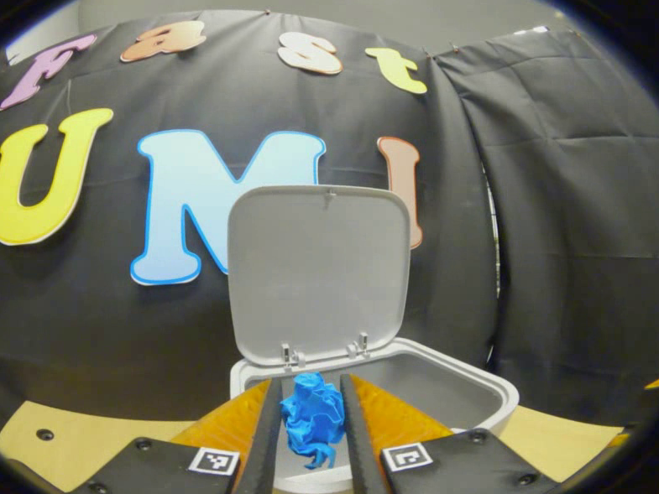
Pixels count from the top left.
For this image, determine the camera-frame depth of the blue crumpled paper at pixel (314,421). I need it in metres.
0.103 m.
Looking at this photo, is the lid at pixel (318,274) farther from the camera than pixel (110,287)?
No.
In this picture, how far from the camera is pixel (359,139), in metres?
0.689 m.
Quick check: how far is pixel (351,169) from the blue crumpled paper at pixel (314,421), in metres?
0.656 m.
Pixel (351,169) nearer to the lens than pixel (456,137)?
Yes.
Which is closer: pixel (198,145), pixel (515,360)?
Pixel (198,145).
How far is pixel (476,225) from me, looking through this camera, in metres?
0.863 m.
